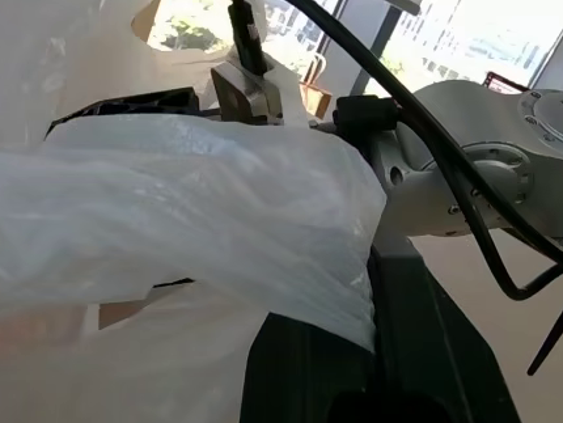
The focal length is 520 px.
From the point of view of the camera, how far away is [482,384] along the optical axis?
6.1cm

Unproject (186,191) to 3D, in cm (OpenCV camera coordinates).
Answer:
(-1.4, -0.3, 7.9)

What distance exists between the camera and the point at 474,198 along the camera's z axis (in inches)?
7.56

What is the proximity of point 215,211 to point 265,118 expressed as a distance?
10.6 cm

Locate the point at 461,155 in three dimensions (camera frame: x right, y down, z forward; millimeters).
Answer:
(62, -19, 176)

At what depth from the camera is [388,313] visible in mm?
66

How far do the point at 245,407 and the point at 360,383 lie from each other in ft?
0.046

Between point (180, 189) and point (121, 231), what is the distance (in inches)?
0.42

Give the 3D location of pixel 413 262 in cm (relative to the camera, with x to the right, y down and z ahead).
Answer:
(1.9, 0.7, 7.4)

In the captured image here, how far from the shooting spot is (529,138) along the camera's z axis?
194 millimetres

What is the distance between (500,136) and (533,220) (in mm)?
39

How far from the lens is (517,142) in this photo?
19.0 centimetres

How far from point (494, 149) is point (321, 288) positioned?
5.61 inches

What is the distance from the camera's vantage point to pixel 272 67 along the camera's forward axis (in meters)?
0.194

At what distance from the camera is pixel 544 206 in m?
0.200

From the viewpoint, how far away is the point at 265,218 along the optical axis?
0.076 metres

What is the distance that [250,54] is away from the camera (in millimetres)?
189
